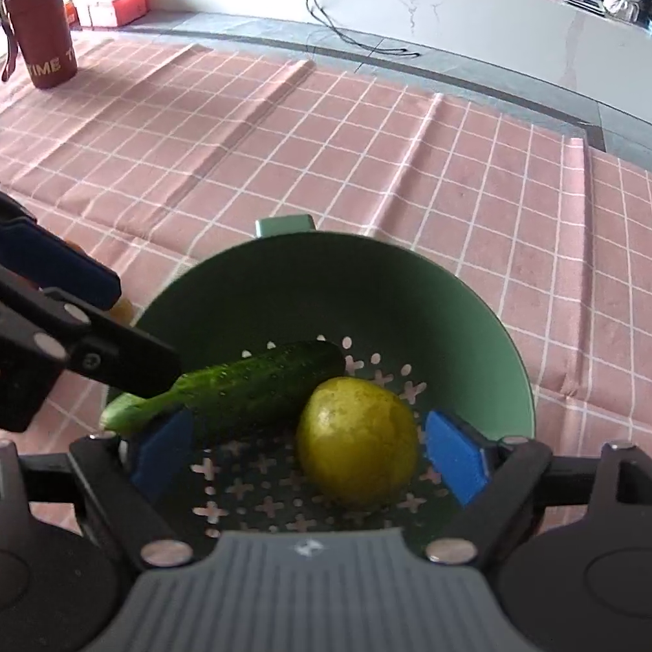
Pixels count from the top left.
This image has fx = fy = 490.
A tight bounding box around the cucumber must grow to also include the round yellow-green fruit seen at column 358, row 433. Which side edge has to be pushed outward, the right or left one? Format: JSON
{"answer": "right"}

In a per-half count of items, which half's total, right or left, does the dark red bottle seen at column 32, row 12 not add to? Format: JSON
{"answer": "right"}

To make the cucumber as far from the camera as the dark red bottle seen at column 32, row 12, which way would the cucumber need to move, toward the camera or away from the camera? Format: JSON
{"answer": "away from the camera"}

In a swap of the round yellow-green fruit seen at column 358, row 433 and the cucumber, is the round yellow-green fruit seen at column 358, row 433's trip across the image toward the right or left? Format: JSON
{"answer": "left"}

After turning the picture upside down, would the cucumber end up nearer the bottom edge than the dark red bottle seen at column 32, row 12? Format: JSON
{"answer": "no"}

